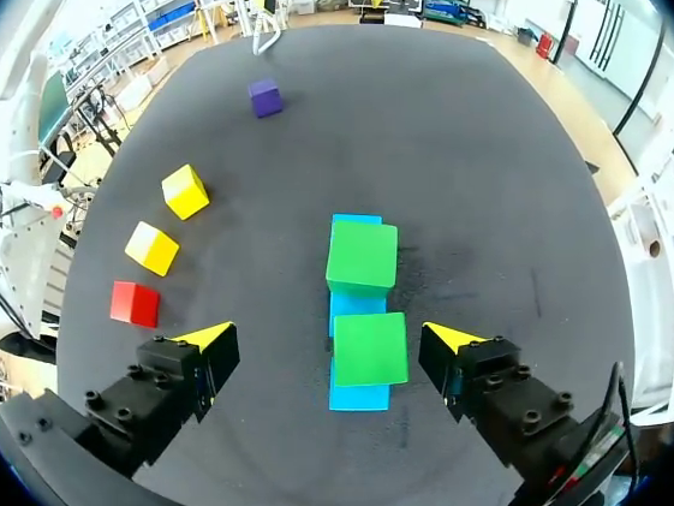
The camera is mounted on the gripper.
Ranking the spot at (447,40) and the spot at (188,277) by depth, the farther comes out as the spot at (447,40).
The spot at (387,237) has a depth from the camera of 11.4 centimetres.
The direct distance between the spot at (192,76) and the spot at (249,51) works out to 11.3 centimetres.
